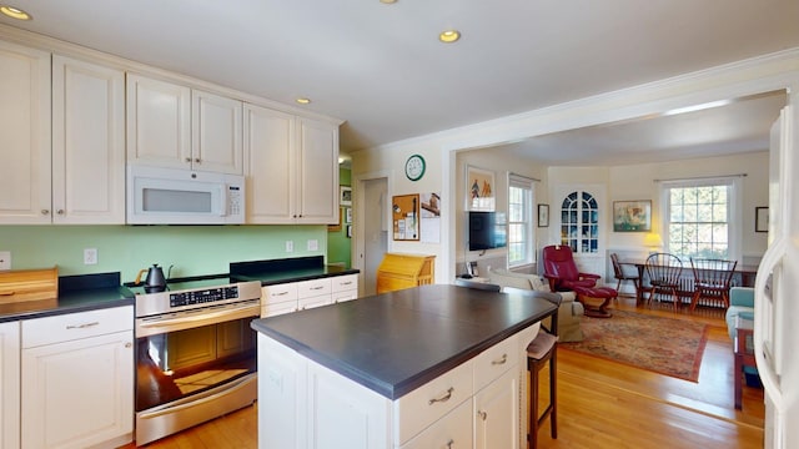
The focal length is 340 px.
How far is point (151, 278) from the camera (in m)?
2.351
